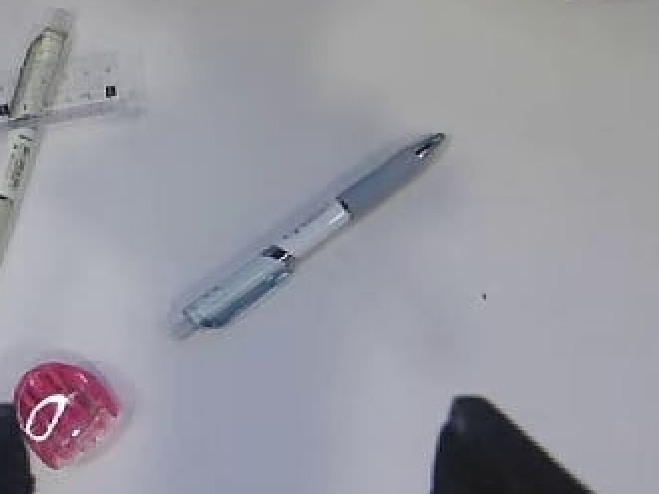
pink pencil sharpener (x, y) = (68, 415)
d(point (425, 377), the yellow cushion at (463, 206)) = No yellow cushion visible
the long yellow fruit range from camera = Not visible
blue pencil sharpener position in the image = Blue pencil sharpener not found
